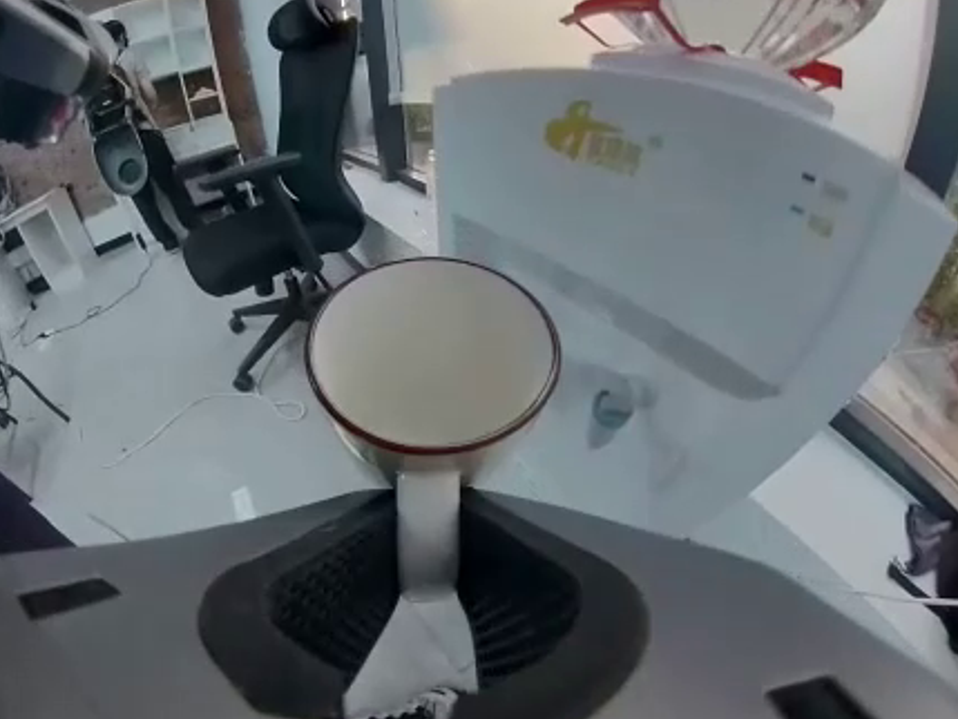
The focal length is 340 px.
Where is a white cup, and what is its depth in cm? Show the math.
Location: (432, 362)
Edge pixels: (358, 452), (558, 363)
Size in pixels = sqrt((558 - 358)^2 + (452 - 363)^2) = 219 px
Physical size ≈ 6.7 cm
Depth = focal length * physical size / size in pixels = 340 * 6.7 / 219 = 10.4 cm
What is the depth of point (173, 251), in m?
2.056
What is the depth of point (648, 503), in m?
0.216
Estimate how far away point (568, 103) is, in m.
0.141
